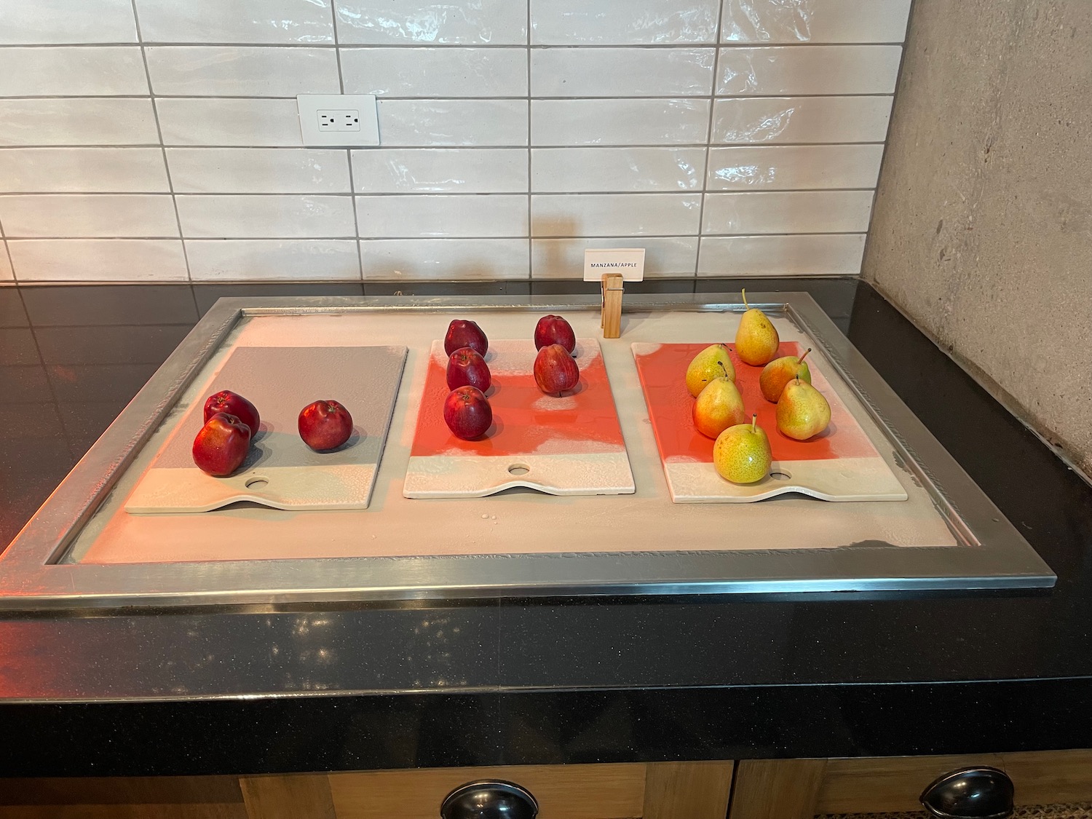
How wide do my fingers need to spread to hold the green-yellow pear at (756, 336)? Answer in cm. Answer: 5.4 cm
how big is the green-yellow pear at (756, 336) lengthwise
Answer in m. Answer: 0.098 m
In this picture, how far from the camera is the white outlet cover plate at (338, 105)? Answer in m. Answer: 1.718 m
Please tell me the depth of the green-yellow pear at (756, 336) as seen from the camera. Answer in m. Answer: 1.525 m
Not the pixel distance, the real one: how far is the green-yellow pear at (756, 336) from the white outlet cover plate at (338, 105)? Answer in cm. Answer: 70.8 cm
